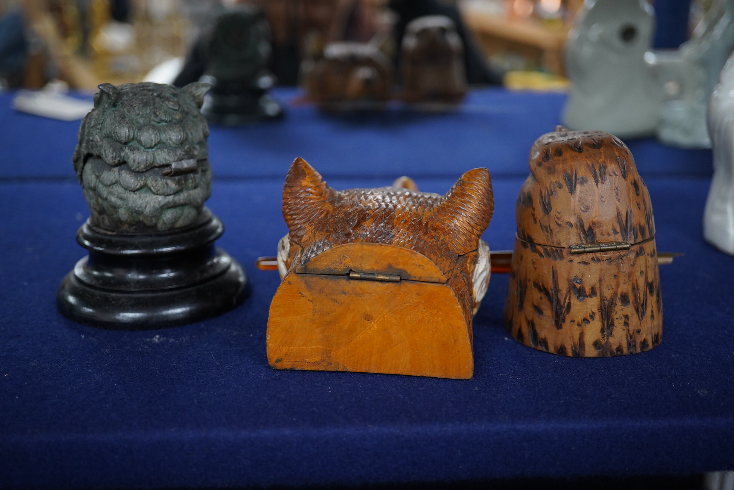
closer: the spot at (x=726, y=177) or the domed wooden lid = domed wooden lid
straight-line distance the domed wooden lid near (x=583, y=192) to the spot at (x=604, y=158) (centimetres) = 2
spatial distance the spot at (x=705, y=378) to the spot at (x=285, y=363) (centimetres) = 23
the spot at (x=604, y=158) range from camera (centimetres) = 58
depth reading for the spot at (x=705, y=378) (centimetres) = 59
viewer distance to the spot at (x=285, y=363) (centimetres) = 59
